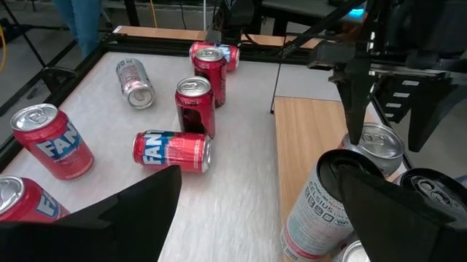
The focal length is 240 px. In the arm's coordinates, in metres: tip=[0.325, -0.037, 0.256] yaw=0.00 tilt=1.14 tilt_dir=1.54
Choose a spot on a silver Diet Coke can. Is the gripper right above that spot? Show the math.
Silver Diet Coke can: pixel (317, 228)
Going straight down, the gripper lands: below the picture
Offset right in the picture ≈ 0.071 m
Offset up in the picture ≈ 0.025 m
Picture right, in the arm's axes = (cos(yaw), sin(yaw)) = (cos(0.00), sin(0.00)) = (1.000, 0.000)
Picture up, in the arm's axes = (-sin(yaw), cos(yaw)) = (0.000, 1.000)
Move = offset right × picture right + offset up × picture up = 0.071 × (1.000, 0.000) + 0.025 × (0.000, 1.000) = (0.071, 0.025) m
New position = tip + move = (0.325, -0.037) + (0.071, 0.025) = (0.396, -0.012) m
Distance to move = √(0.071² + 0.025²) = 0.075 m
Lined up (within 0.02 m)? 0.075 ≥ 0.02, so no
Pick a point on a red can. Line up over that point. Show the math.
Red can: pixel (46, 133)
Going straight down, the gripper lands: below the picture
Offset right in the picture ≈ -0.255 m
Offset up in the picture ≈ 0.159 m
Picture right, in the arm's axes = (cos(yaw), sin(yaw)) = (cos(0.00), sin(0.00)) = (1.000, 0.000)
Picture up, in the arm's axes = (-sin(yaw), cos(yaw)) = (0.000, 1.000)
Move = offset right × picture right + offset up × picture up = -0.255 × (1.000, 0.000) + 0.159 × (0.000, 1.000) = (-0.255, 0.159) m
New position = tip + move = (0.325, -0.037) + (-0.255, 0.159) = (0.070, 0.122) m
Distance to move = √((-0.255)² + 0.159²) = 0.301 m
Lined up to begin with (within 0.02 m)? 0.301 ≥ 0.02, so no
